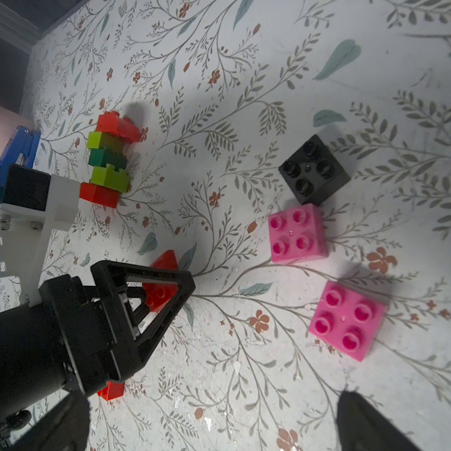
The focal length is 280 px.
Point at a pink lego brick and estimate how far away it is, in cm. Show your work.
Pixel: (347, 319)
Endpoints: (334, 347), (358, 293)
Size in pixels = sqrt((358 - 334)^2 + (347 - 293)^2) = 59 px
Actual size: about 3.1 cm
Depth = focal length * actual size / size in pixels = 280 * 3.1 / 59 = 14.7 cm
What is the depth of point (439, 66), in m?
0.162
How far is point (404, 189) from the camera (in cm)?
16.6
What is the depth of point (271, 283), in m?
0.212
